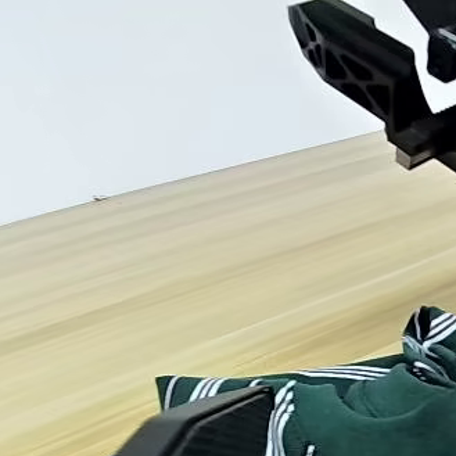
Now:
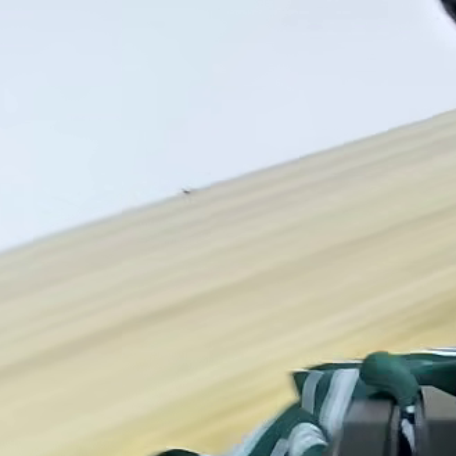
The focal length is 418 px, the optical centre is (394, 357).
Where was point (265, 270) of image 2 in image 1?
[167, 287]
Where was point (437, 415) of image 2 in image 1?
moved
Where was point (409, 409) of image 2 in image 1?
moved
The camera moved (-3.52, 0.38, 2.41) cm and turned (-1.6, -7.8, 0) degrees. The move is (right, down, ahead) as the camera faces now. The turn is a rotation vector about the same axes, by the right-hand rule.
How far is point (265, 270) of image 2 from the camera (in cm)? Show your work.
In image 1: (167, 287)
Lens distortion: small
Corrected for the turn = (167, 287) rotated by (1.6, 7.8, 0) degrees = (235, 280)
Shift in x = 235 - 265 = -30 px
Pixels from centre = 235 - 394 = -159 px
Depth = (focal length · move right - pixels from centre · move ahead) / shift = (418 · (-3.52) - (-159) · 2.41) / (-30) = (-1471.36 - (-383.19)) / (-30) = -1088.17 / (-30) = 36.3 cm
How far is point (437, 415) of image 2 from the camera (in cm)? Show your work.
In image 1: it moved, so can't triangulate
Depth by eye ≈ 8.2 cm
